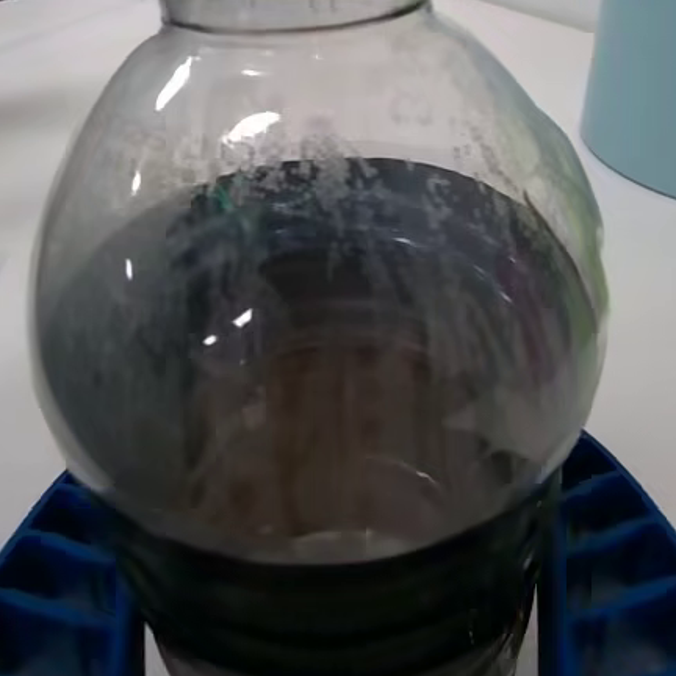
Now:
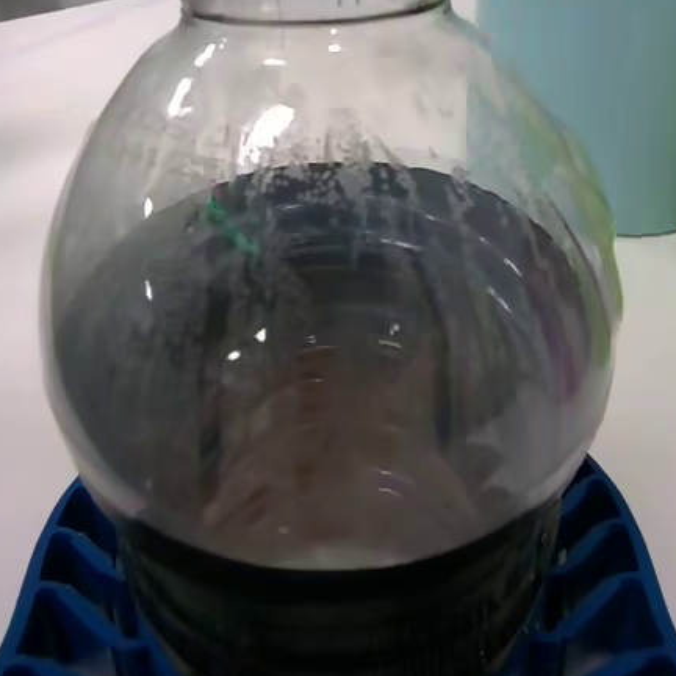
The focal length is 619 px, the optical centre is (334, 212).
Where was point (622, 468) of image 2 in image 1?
out of view
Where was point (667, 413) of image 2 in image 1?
out of view
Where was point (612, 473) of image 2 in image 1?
out of view
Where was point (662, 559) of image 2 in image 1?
out of view
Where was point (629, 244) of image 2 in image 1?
out of view
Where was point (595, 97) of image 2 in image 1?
out of view
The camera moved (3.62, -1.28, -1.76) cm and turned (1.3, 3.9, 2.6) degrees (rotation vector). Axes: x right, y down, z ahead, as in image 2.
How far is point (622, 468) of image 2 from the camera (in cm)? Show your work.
Same point in image 1: out of view, so can't triangulate
Estimated depth ≈ 20.8 cm
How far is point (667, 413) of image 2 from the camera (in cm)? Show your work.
Same point in image 1: out of view, so can't triangulate
Estimated depth ≈ 22.7 cm
